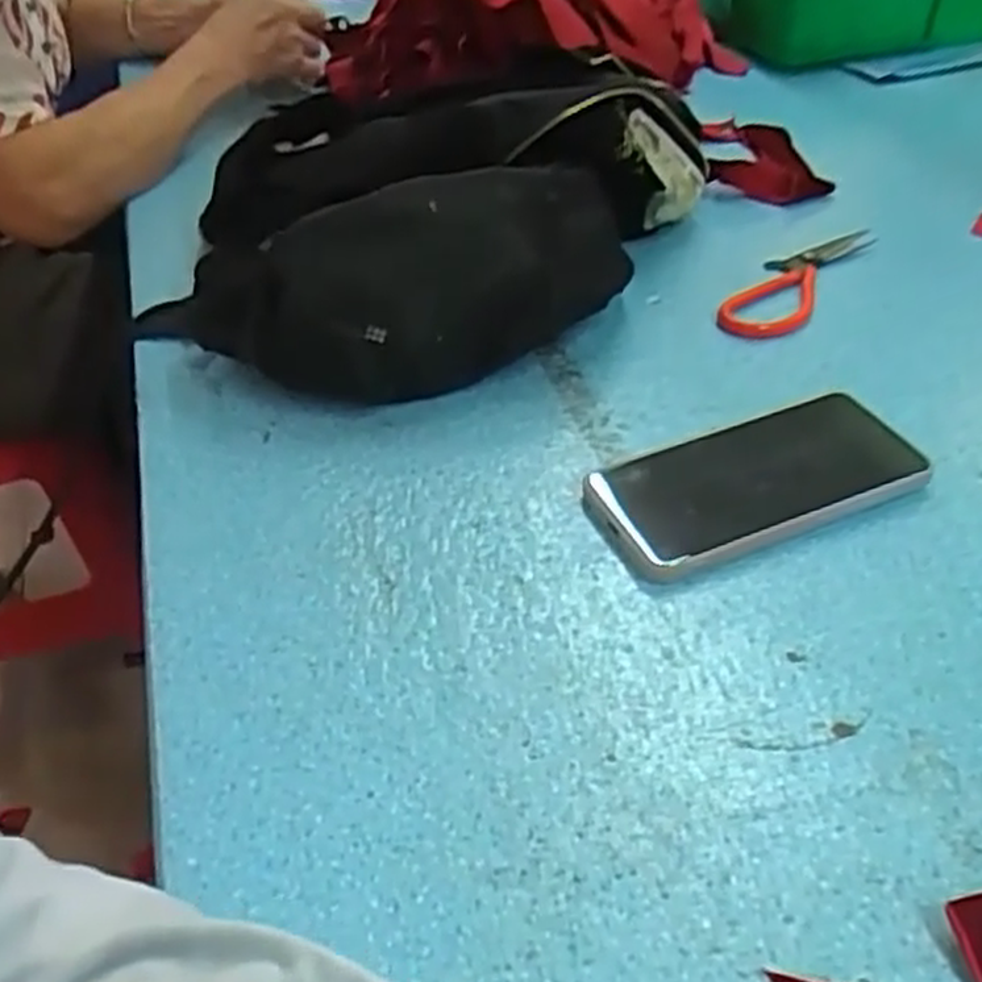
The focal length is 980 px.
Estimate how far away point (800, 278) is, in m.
0.65
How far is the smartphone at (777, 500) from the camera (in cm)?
49.7
